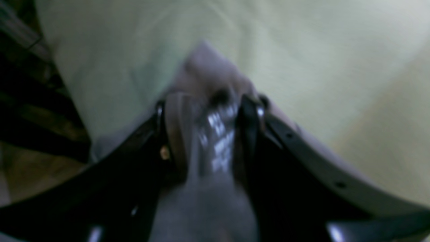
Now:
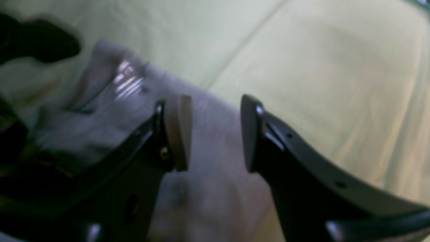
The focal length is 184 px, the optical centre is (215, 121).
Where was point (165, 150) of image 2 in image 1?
on the gripper
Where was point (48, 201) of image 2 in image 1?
on the gripper
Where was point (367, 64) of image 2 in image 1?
out of view
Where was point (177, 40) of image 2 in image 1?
[285, 52]
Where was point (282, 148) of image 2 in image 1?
on the gripper
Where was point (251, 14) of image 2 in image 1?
[416, 21]
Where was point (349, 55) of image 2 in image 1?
out of view
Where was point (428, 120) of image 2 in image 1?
out of view
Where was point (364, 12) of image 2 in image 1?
out of view
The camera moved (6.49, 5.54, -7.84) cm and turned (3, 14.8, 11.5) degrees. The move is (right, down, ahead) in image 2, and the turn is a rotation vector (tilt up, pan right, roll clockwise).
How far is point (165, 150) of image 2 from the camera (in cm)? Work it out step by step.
Same point in image 1: it moves with the camera, so can't triangulate
Estimated depth ≈ 9.1 cm
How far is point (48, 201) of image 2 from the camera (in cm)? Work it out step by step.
Same point in image 1: it moves with the camera, so can't triangulate
Estimated depth ≈ 4.8 cm
